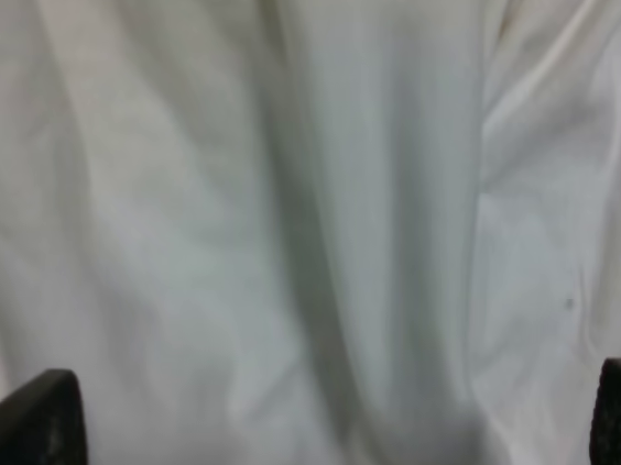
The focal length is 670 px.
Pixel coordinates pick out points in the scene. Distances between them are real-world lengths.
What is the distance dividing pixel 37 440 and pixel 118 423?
0.336 feet

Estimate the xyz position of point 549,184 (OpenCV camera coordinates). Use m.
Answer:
(0.085, -0.017, 0.240)

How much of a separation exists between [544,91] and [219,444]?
6.21 inches

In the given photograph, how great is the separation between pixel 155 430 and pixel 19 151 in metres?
0.093

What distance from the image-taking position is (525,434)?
0.814 feet

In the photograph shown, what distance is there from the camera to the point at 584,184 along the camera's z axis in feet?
0.803

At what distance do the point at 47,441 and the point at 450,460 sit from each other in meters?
0.151

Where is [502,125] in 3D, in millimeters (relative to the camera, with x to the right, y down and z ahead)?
(65, -36, 226)

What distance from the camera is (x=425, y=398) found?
21.8cm

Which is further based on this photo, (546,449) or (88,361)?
(546,449)

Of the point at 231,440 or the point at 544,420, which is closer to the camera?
the point at 231,440

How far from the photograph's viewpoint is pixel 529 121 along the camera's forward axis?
0.228m

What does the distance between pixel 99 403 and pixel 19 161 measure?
76mm

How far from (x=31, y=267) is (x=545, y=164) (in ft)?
0.564

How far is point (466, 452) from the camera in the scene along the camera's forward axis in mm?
230

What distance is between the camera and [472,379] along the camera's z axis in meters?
0.231

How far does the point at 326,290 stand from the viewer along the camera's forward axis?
0.211 metres

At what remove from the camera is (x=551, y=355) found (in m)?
0.249

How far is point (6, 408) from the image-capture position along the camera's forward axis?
0.102 metres

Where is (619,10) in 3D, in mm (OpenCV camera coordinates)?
(107, -77, 235)
